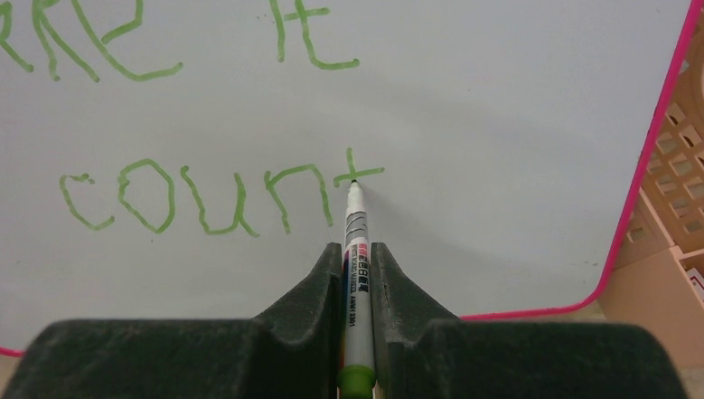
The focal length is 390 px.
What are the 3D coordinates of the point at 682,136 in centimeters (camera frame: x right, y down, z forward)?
(25.1, -4.8, 28.9)

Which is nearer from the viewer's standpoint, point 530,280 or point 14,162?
point 14,162

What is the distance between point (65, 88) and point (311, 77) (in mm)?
117

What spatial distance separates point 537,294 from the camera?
259 mm

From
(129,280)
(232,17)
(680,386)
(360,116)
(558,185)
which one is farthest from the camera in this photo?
(129,280)

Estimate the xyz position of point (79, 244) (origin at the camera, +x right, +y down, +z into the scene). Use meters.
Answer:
(-0.158, 0.026, 0.229)

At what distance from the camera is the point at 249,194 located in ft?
0.72

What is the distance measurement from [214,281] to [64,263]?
3.43 inches

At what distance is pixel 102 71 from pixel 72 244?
106 mm

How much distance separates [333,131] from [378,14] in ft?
0.19

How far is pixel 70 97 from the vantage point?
19.1cm

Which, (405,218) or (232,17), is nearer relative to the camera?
(232,17)

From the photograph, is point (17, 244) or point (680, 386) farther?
point (17, 244)

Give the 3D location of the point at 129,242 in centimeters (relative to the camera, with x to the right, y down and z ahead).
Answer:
(-12.9, 2.5, 22.9)

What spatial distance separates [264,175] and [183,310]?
0.11 m

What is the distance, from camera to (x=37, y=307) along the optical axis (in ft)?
0.81

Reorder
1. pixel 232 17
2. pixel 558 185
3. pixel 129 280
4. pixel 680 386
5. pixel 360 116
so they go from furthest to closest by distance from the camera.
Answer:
pixel 129 280 > pixel 558 185 > pixel 360 116 > pixel 232 17 > pixel 680 386

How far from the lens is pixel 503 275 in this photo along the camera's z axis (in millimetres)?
251

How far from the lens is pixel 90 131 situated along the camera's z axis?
0.652 ft

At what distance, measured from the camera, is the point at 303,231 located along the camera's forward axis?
9.05 inches

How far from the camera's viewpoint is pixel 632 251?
0.838 ft

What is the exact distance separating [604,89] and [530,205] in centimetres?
7.1

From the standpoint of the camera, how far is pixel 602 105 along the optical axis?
19.9cm
